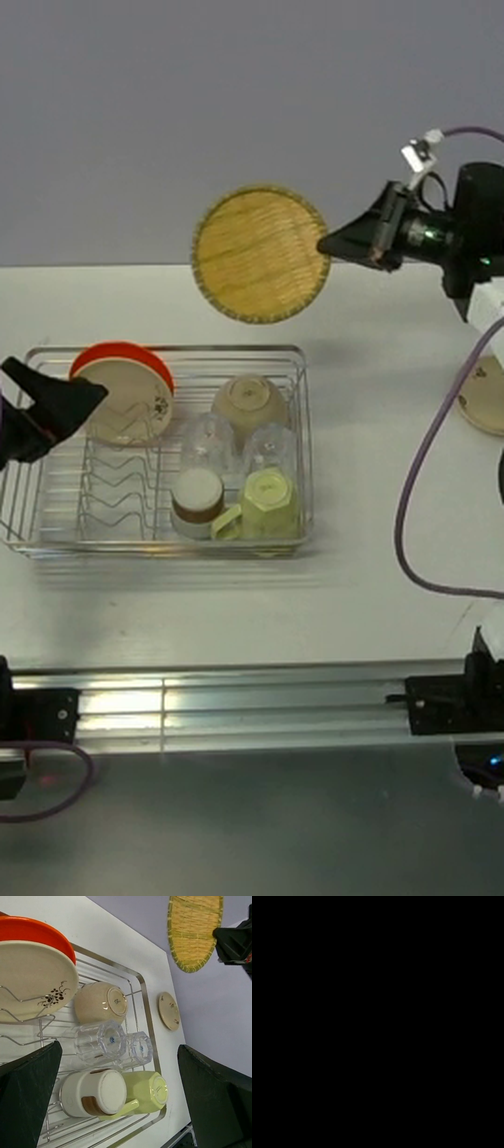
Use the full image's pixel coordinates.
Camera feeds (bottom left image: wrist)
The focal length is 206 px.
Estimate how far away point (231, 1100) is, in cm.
7.3
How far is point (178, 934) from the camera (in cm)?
31.2
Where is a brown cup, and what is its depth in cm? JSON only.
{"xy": [93, 1091], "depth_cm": 29.1}
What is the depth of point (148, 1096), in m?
0.341
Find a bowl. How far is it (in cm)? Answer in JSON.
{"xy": [100, 1002], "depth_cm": 38.1}
